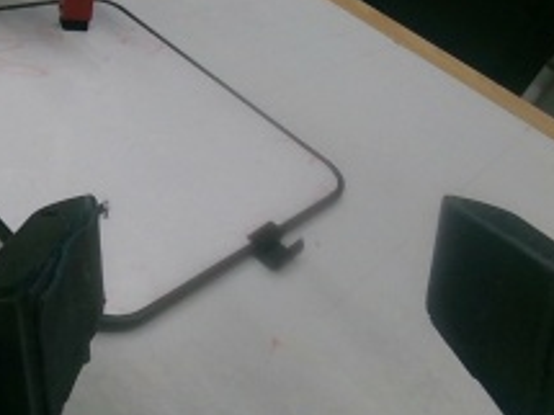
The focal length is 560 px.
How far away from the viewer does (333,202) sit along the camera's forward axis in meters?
0.277

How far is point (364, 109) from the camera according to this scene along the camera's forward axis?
361 millimetres

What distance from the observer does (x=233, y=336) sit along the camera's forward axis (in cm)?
19.8

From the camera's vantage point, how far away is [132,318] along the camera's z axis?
0.601ft

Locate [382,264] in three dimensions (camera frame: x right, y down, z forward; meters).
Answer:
(0.047, 0.025, 0.256)

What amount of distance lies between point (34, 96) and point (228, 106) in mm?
99

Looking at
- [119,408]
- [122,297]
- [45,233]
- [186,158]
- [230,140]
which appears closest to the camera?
[45,233]

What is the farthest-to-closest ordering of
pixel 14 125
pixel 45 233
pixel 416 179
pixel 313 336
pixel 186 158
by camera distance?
pixel 416 179
pixel 186 158
pixel 14 125
pixel 313 336
pixel 45 233

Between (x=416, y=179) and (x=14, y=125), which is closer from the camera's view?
(x=14, y=125)

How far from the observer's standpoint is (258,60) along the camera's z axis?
0.362m

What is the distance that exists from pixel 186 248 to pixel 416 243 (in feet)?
0.389

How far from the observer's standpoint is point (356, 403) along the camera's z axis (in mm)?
196

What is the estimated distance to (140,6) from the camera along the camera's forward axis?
1.191ft

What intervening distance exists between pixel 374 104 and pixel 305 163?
0.109 meters

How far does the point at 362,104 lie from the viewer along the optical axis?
0.366 m

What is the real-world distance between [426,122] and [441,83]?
0.228 feet

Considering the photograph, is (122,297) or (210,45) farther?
(210,45)

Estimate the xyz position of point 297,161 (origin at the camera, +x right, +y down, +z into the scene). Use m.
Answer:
(0.010, -0.023, 0.286)

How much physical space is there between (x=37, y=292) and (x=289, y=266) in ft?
0.551

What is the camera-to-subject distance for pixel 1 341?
6.5cm

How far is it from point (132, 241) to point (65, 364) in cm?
13.1

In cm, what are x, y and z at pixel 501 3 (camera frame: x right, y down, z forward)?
(64.5, -59.0, 169.8)

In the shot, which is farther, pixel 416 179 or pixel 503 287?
pixel 416 179
